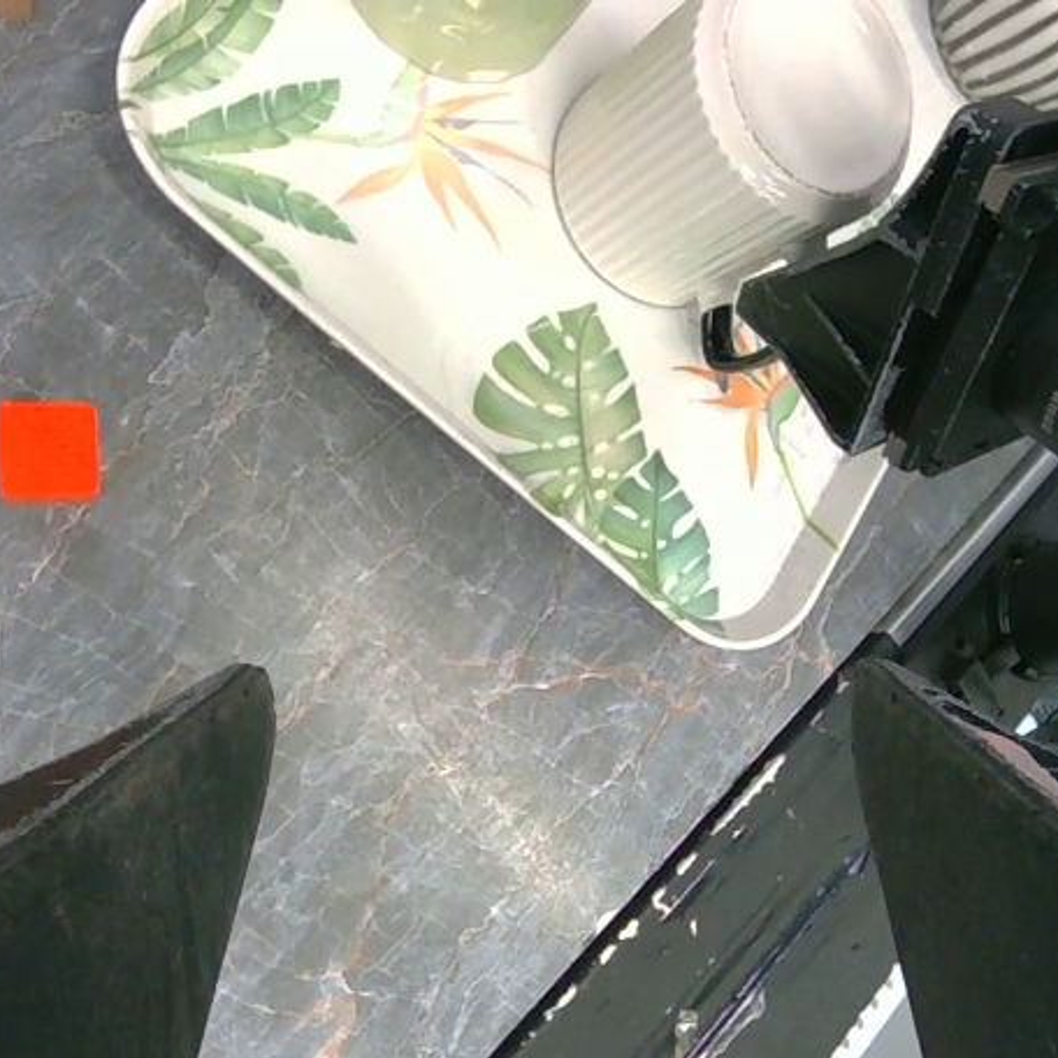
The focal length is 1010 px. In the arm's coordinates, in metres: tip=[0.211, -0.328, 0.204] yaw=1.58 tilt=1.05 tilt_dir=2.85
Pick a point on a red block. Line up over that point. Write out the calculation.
Red block: pixel (47, 448)
Spot straight below the gripper: (284, 669)
Offset right in the image ≈ -0.070 m
Offset up in the image ≈ 0.061 m
Image right, in the arm's axes = (cos(yaw), sin(yaw)) = (cos(1.58), sin(1.58)) = (-0.009, 1.000)
Image up, in the arm's axes = (-sin(yaw), cos(yaw)) = (-1.000, -0.009)
Move = offset right × image right + offset up × image up = -0.070 × (-0.009, 1.000) + 0.061 × (-1.000, -0.009) = (-0.060, -0.071) m
Goal = tip + move = (0.211, -0.328) + (-0.060, -0.071) = (0.151, -0.399) m
Length of the move = √((-0.060)² + (-0.071)²) = 0.093 m
Lined up already (within 0.02 m)? 0.093 ≥ 0.02, so no
